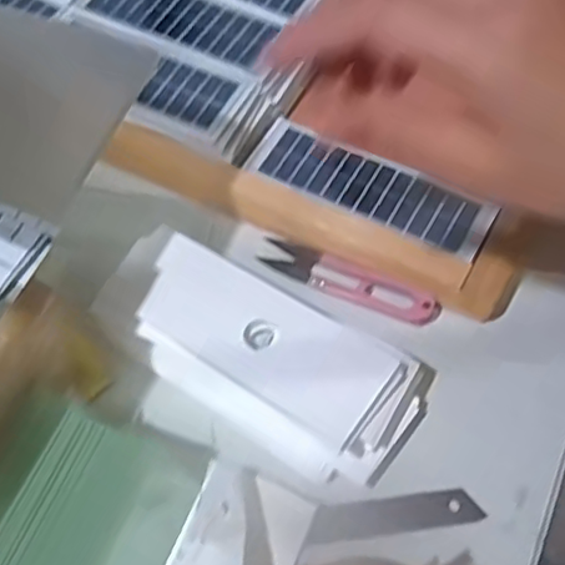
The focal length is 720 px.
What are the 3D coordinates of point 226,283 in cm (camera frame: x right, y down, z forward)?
(-2.9, 0.2, 36.2)

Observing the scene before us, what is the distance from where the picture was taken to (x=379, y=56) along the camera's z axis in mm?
256

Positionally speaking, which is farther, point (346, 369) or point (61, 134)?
point (61, 134)

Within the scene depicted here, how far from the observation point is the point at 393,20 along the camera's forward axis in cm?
25.1

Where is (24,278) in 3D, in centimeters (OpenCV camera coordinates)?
(-10.2, -0.1, 28.0)

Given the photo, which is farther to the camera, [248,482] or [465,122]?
[248,482]

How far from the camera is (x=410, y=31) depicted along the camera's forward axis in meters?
0.251

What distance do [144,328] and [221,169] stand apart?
0.424 ft

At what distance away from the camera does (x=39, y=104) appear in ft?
1.419

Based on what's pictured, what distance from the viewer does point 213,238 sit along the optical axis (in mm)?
442

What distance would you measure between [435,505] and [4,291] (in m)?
0.220

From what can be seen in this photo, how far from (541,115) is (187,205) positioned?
241 mm

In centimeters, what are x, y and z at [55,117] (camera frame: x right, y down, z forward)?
(-13.6, -9.7, 43.7)

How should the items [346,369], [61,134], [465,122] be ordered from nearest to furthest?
1. [465,122]
2. [346,369]
3. [61,134]

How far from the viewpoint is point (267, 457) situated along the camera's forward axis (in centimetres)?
35.0

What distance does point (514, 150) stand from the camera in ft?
0.843

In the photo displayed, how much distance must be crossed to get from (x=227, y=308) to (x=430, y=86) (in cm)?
14.6

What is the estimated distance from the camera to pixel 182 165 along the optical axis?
44.2 cm

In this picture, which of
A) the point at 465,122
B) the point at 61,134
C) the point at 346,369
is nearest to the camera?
the point at 465,122

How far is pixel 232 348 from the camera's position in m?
0.339

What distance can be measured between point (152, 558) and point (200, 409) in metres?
0.079

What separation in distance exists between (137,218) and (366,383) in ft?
0.645

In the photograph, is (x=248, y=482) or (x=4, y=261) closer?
(x=4, y=261)
